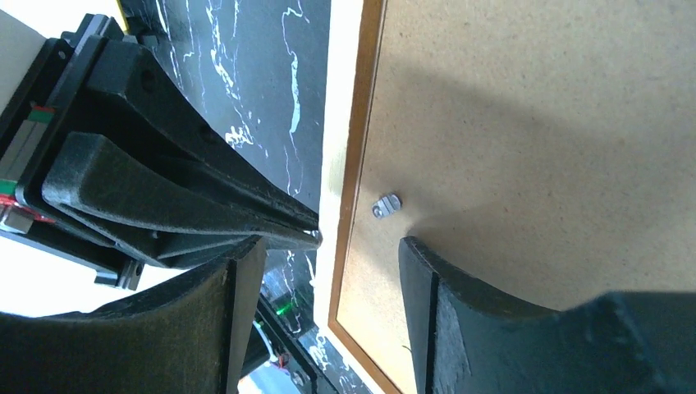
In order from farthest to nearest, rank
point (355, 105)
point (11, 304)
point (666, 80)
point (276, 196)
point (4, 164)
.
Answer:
point (11, 304) > point (276, 196) > point (355, 105) > point (4, 164) > point (666, 80)

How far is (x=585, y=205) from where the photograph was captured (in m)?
0.093

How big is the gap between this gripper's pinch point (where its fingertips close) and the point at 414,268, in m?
0.043

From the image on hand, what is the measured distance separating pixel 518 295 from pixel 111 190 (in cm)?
13.5

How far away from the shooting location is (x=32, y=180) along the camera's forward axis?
96mm

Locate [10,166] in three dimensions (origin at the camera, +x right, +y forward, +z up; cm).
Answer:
(-9.3, 9.7, 0.9)

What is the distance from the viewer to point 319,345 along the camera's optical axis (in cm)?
34.0

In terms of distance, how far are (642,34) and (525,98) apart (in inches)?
1.01

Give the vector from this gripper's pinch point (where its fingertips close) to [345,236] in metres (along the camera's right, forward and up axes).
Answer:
(0.006, 0.036, -0.001)

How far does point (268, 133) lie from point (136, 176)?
0.409ft

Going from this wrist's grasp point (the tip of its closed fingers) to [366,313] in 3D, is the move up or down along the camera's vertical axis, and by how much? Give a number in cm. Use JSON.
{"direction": "down", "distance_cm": 4.8}

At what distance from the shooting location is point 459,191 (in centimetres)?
12.0

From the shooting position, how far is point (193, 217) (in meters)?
0.138

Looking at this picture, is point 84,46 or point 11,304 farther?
point 11,304

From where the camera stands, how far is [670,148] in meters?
0.076

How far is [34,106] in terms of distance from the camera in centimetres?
10.3

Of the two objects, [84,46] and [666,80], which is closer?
[666,80]

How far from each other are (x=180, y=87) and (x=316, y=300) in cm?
24.8

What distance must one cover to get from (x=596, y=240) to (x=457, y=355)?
5.3 cm

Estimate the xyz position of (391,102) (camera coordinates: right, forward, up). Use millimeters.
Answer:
(15, 126, 35)

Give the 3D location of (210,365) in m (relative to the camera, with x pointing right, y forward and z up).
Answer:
(-0.035, 0.089, -0.042)

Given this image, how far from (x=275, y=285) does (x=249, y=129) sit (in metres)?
0.180

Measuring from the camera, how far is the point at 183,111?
0.446 ft

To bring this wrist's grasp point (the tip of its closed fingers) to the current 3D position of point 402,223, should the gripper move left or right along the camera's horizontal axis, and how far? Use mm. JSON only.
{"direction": "right", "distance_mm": 30}

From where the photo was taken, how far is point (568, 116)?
88 millimetres

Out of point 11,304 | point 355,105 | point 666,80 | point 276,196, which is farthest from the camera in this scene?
point 11,304
